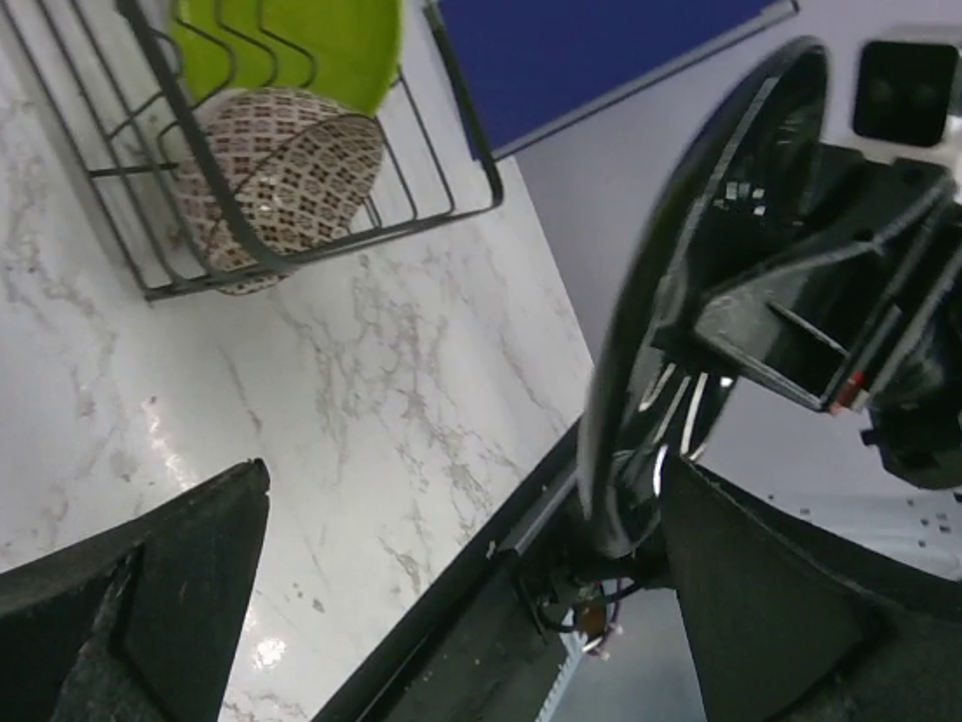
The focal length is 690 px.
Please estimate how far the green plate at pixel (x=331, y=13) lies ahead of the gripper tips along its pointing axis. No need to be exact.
approx. 298 mm
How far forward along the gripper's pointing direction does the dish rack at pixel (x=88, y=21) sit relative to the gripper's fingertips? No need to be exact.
approx. 301 mm
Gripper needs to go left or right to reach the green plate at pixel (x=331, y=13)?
left
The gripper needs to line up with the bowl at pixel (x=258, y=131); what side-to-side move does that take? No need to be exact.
88 mm to the left
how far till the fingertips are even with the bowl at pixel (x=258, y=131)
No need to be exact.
approx. 188 mm
